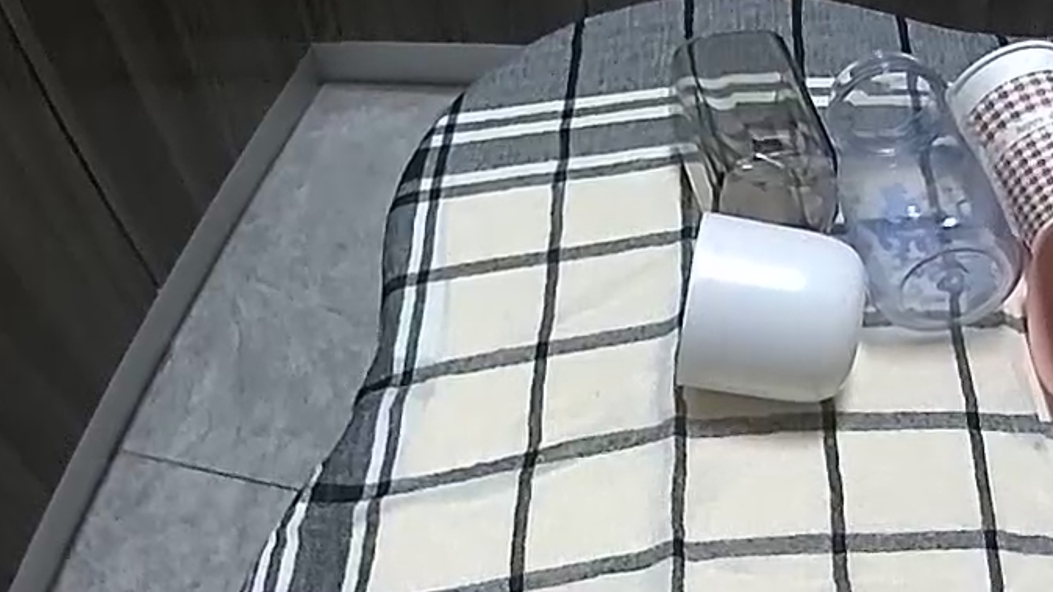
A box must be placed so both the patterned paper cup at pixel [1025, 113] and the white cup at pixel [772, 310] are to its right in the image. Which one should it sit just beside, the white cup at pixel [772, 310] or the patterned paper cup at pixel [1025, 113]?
The white cup.
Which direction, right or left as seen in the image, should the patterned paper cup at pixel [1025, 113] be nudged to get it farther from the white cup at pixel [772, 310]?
Right.
